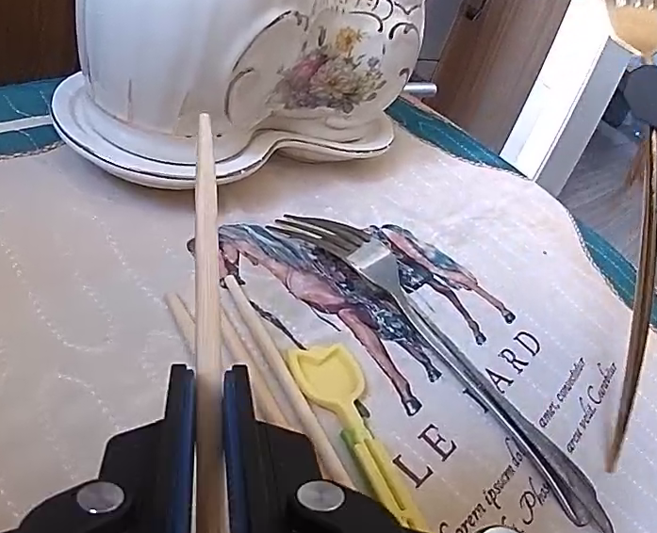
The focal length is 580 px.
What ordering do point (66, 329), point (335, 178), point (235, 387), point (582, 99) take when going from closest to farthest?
point (235, 387) < point (66, 329) < point (335, 178) < point (582, 99)

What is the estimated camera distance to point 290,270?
0.757 ft

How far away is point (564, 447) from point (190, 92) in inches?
7.76

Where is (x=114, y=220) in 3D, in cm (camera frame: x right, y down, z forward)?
(-8.2, -1.8, 21.3)

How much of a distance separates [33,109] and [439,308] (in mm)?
210

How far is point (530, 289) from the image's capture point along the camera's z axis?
0.285 m

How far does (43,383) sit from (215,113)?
0.117 metres

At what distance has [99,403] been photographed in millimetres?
154

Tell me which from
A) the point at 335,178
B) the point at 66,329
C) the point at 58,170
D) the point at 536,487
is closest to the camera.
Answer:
the point at 66,329

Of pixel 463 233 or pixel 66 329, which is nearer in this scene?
pixel 66 329

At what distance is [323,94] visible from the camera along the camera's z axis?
254 mm

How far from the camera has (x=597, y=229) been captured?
72.43 inches

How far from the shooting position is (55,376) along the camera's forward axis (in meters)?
0.154

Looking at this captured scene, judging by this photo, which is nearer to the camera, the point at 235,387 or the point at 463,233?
the point at 235,387

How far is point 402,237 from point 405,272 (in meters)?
0.026

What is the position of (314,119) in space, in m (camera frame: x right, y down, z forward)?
(-0.005, -0.069, 0.268)

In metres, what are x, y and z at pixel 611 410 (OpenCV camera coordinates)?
(0.132, 0.064, 0.238)

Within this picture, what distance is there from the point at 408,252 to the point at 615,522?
152 mm

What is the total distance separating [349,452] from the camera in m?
0.175

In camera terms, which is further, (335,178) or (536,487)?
(335,178)

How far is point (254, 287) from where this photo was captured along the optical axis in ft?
0.708

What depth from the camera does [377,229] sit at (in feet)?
0.906

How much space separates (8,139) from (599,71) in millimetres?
1253
